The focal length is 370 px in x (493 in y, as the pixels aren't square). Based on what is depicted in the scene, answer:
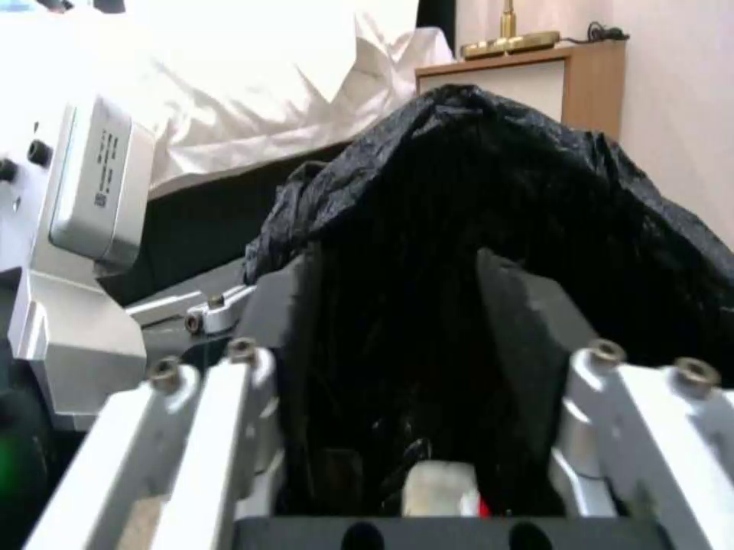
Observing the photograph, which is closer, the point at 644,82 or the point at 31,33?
the point at 31,33

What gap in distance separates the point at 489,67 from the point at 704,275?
757 mm

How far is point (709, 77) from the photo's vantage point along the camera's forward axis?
81.7 centimetres

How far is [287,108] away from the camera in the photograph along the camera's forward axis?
776mm

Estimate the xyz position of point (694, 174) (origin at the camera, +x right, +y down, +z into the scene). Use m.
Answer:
(0.764, -0.176, 0.869)

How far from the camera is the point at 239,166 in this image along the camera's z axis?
73.9 cm

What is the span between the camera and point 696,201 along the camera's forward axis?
0.877 metres

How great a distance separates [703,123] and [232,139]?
3.377ft

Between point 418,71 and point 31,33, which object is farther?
point 418,71

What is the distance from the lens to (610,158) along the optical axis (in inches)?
7.24

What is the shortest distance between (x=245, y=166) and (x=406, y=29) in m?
0.588

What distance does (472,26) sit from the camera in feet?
3.934

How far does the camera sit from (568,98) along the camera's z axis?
0.735 meters

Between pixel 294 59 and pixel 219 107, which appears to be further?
pixel 294 59

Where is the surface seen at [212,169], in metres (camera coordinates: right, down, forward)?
(-0.296, -0.149, 0.704)

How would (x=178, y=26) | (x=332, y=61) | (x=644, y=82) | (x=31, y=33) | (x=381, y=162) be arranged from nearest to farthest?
(x=381, y=162) → (x=31, y=33) → (x=178, y=26) → (x=332, y=61) → (x=644, y=82)

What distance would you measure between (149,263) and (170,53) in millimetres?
284

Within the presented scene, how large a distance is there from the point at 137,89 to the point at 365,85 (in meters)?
0.473

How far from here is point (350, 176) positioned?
19.7 cm

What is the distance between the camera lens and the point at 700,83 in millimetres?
828

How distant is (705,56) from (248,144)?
3.257 ft

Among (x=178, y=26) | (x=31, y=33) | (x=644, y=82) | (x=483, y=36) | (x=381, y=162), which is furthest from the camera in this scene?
(x=483, y=36)

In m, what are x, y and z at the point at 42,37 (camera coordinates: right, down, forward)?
(-0.481, -0.262, 0.545)
